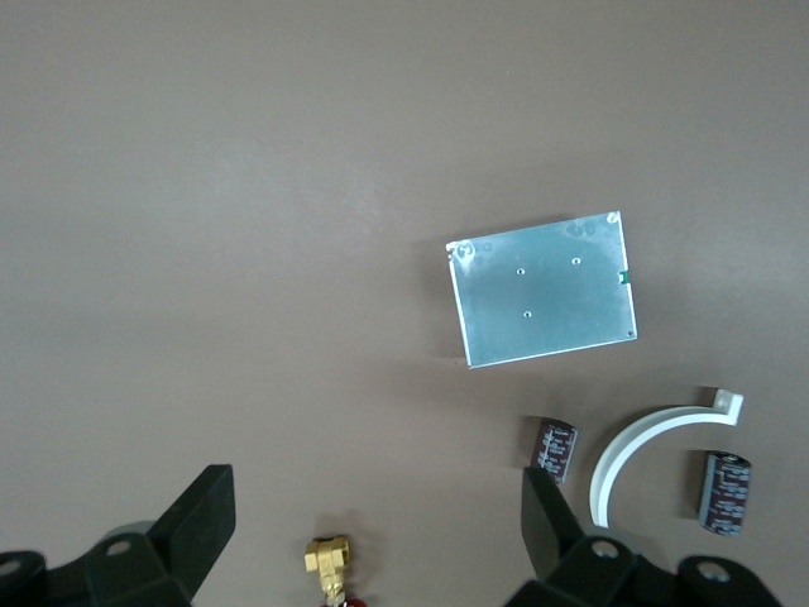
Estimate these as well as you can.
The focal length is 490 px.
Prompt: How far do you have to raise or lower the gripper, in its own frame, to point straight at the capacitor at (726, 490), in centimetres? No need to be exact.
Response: down by 10 cm

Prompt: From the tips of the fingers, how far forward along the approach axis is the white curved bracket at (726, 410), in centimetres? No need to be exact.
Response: around 22 cm

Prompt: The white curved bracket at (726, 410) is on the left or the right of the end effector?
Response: right

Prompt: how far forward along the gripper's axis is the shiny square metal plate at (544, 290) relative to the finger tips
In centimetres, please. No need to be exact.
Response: around 21 cm

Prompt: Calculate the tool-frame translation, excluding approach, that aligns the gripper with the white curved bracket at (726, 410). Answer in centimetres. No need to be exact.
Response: right by 27 cm, down by 4 cm

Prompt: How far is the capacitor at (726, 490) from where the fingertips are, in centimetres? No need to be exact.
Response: around 36 cm

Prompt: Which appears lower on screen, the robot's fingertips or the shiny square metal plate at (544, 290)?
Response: the robot's fingertips

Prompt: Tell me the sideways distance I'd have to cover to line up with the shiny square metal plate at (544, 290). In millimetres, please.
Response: right by 112 mm

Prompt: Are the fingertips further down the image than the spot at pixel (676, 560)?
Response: no

